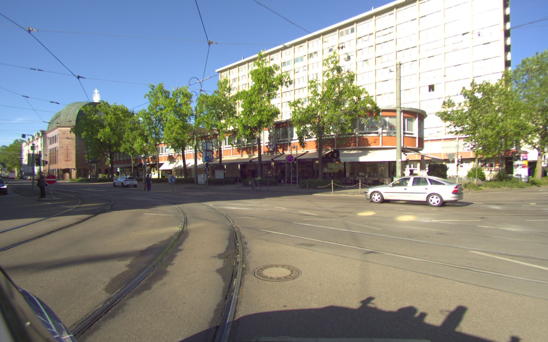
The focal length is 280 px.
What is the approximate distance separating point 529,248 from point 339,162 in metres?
26.4

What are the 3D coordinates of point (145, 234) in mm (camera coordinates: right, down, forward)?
(-4715, 2363, 10789)

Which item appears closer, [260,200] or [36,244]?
[36,244]

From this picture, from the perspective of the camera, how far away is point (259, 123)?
32.9m

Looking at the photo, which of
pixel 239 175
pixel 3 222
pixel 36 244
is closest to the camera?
pixel 36 244

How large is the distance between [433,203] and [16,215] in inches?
1048

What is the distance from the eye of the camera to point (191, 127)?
46.4m

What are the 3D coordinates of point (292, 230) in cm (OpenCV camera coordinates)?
(85, 217, 1052)

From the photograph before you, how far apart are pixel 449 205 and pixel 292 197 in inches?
636

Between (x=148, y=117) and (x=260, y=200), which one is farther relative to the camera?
(x=148, y=117)

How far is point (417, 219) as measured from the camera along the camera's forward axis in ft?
40.4

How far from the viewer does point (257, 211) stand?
57.3 feet

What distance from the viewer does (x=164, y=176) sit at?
56718 mm

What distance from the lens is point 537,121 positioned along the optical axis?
34.9 metres

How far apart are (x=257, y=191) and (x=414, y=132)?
18.5 meters

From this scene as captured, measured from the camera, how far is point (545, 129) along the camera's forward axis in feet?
121

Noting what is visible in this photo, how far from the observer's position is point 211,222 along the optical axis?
13.4 metres

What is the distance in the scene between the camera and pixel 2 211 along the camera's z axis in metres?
23.9

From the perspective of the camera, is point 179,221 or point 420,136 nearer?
point 179,221

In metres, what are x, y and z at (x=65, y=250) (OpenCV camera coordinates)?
(-6.32, 2.42, 8.79)

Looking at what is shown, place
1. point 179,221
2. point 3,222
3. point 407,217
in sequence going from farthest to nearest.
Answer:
1. point 3,222
2. point 179,221
3. point 407,217

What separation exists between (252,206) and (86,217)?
10.3m

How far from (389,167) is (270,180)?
1992 cm
